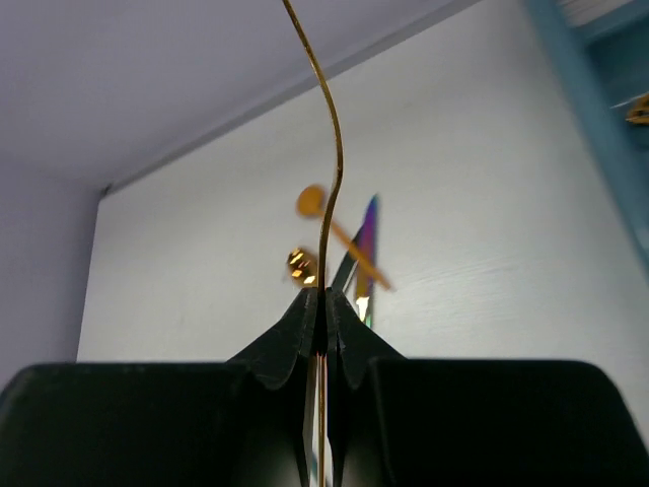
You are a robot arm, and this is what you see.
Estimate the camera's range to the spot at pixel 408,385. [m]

0.032 m

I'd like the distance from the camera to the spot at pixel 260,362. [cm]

7.8 cm

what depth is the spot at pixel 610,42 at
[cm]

30.3 cm

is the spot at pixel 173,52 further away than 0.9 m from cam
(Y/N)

N

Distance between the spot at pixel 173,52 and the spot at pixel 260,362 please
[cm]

56.3 cm

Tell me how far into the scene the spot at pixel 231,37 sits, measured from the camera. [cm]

51.4 cm

